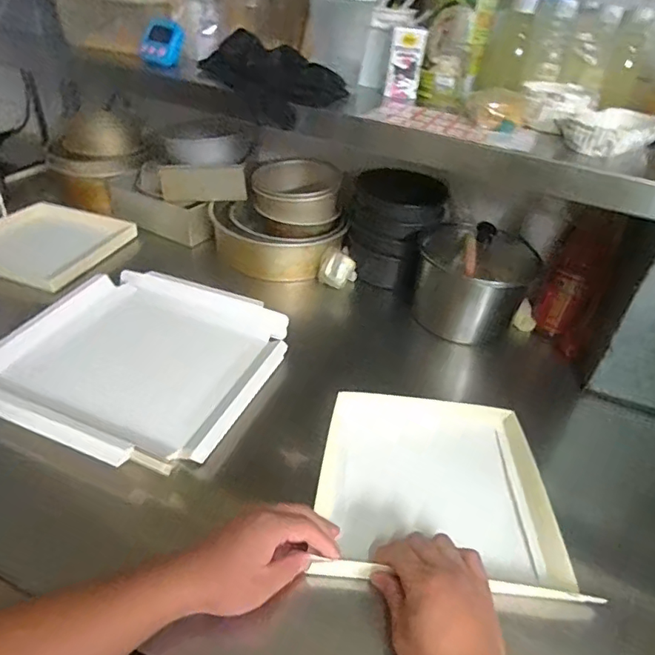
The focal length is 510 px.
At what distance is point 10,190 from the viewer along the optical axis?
1.039 metres

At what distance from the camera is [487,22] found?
70.5cm

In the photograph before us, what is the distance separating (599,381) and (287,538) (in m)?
0.511

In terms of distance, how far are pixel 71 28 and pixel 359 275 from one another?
588mm

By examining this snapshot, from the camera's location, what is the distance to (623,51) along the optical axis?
68.2 centimetres

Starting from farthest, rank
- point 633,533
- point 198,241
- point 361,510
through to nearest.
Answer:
point 198,241 → point 633,533 → point 361,510

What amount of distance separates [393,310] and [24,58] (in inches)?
34.75

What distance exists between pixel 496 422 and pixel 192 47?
0.708 meters

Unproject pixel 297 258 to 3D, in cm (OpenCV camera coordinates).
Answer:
(-5.2, -12.1, 88.2)

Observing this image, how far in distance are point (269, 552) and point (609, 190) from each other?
0.735 m

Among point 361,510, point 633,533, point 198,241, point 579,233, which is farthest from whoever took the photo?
point 198,241

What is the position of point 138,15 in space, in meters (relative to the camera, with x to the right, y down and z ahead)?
(-0.286, -0.471, 0.763)

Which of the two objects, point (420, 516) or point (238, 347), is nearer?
point (420, 516)

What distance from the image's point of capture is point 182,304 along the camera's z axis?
782mm

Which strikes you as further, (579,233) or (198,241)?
(198,241)

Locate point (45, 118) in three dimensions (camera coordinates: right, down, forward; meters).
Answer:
(-0.622, -0.462, 1.115)

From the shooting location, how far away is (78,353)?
704mm

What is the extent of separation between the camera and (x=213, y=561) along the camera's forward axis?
1.414ft

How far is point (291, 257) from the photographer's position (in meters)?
0.880

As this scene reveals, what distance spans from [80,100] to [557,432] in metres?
1.144

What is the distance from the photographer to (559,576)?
1.635ft

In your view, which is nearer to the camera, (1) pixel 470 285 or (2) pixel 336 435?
(2) pixel 336 435

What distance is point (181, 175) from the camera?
3.035 feet
